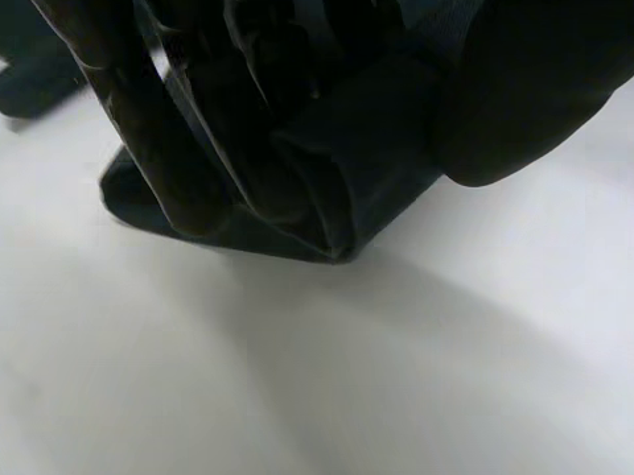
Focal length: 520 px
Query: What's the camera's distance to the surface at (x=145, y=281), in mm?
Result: Close to 239 mm.
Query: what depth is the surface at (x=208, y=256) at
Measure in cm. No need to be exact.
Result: Its depth is about 23 cm.
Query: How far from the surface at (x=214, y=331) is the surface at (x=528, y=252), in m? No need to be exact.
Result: approx 0.13 m
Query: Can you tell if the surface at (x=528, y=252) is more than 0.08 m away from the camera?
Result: yes
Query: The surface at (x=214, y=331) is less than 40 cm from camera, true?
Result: yes
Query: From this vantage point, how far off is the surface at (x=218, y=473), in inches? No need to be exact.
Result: 7 in from the camera.
